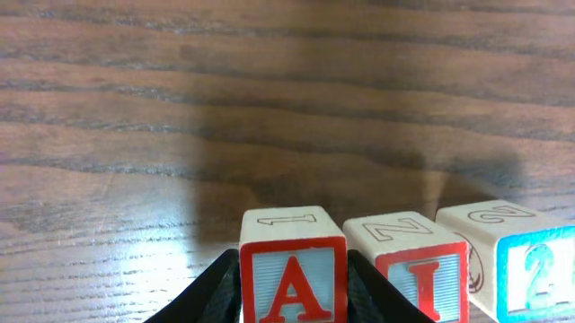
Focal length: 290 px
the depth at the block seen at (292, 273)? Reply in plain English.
Measured from the camera, the block seen at (292, 273) is 7.5 cm away.
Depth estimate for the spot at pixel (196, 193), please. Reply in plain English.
The spot at pixel (196, 193) sits 10.4 cm from the camera.
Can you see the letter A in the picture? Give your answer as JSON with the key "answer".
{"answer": "yes"}
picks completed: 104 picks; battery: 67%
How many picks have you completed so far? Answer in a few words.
104 picks
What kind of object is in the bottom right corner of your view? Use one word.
Block
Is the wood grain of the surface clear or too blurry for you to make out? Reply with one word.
Clear
